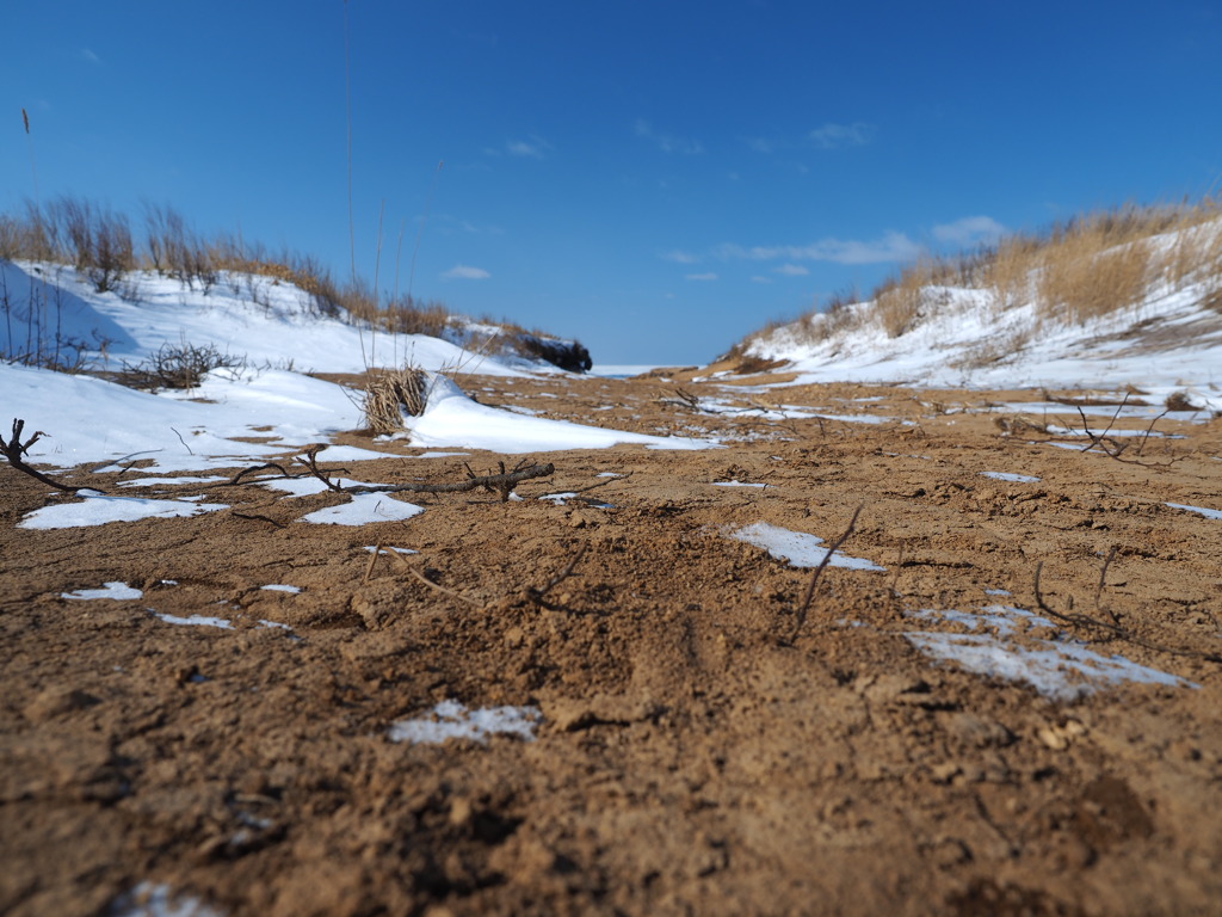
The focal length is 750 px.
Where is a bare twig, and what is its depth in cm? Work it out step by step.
Pixel: (409, 488)
Edges: (234, 475), (551, 473)
Apparent size = sqrt((551 - 234)^2 + (475 - 473)^2) = 317 px
True size: about 63.6 cm
Depth = focal length * true size / apparent size = 750 * 63.6 / 317 = 150.5 cm
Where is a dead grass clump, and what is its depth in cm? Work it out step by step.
Pixel: (177, 367)
Edges: (117, 377), (244, 356)
Apparent size = sqrt((244 - 117)^2 + (377 - 356)^2) = 129 px
True size: about 66.7 cm
Depth = focal length * true size / apparent size = 750 * 66.7 / 129 = 387.8 cm
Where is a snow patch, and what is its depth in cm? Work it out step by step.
Pixel: (110, 510)
Edges: (17, 524), (224, 505)
Apparent size = sqrt((224 - 17)^2 + (524 - 505)^2) = 208 px
True size: about 41.4 cm
Depth = focal length * true size / apparent size = 750 * 41.4 / 208 = 149.3 cm
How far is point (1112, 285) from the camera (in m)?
5.66
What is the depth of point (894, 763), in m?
0.76
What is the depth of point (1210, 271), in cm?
524.8
